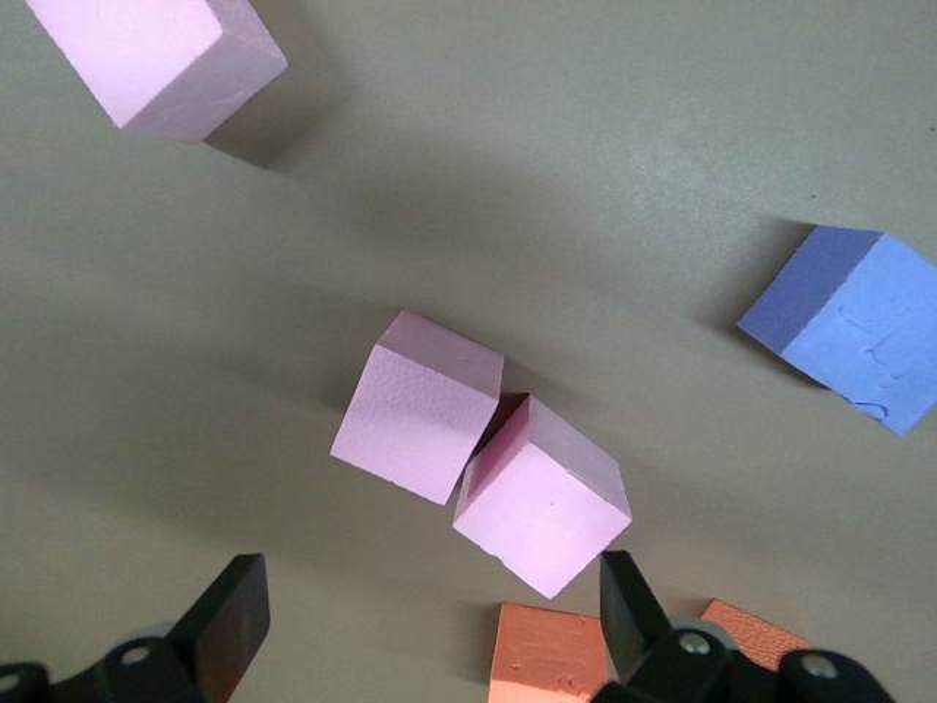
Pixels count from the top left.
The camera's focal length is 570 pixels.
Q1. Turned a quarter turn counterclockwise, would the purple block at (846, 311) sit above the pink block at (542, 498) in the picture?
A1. yes

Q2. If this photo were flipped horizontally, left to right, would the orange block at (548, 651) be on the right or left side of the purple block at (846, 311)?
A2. right

